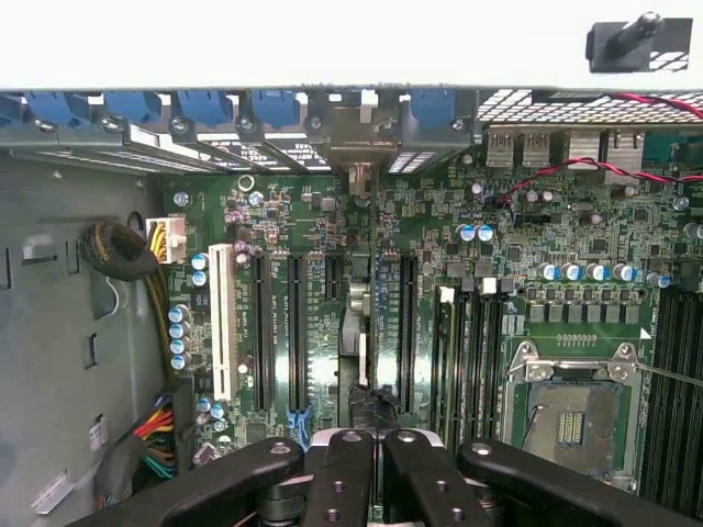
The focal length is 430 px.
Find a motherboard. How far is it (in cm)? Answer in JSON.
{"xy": [503, 317], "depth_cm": 24.1}
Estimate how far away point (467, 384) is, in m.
0.245
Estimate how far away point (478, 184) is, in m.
0.220
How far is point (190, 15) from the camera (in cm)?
8.3
